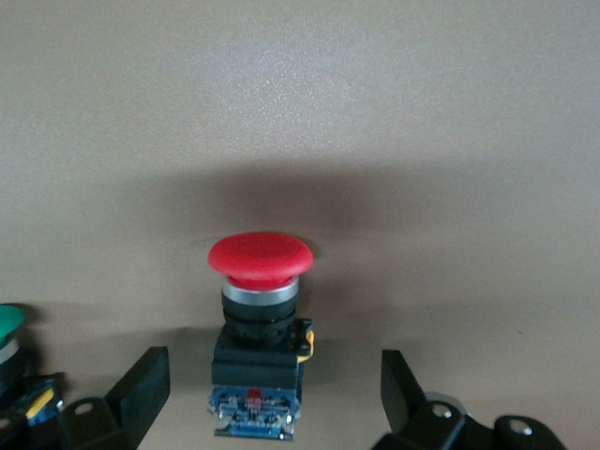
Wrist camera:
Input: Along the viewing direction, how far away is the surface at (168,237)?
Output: 6.1 inches.
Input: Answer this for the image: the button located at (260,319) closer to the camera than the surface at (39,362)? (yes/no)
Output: Yes.
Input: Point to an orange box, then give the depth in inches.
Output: No orange box in view.
